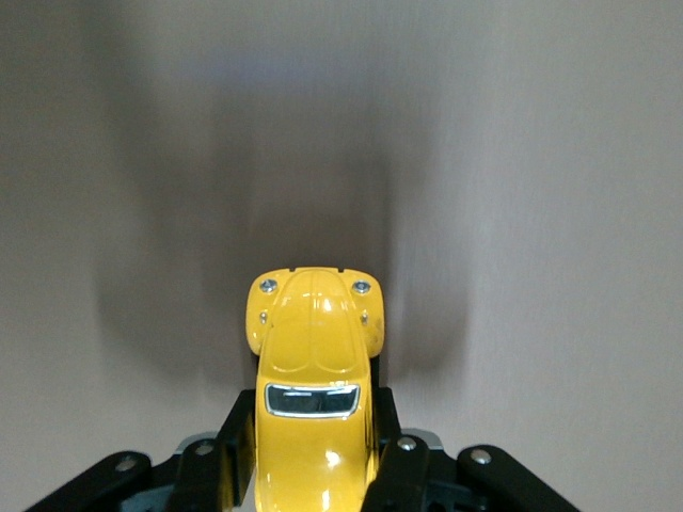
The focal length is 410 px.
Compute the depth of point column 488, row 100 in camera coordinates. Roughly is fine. It's roughly 142 millimeters from the lens.
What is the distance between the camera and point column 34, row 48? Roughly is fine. It's about 138 millimeters away.
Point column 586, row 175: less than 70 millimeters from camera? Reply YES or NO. NO
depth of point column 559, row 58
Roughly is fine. I'd say 140 millimeters.
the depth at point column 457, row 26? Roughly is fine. Somewhere near 138 millimeters.
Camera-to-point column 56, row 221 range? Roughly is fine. It's roughly 148 millimeters from the lens.
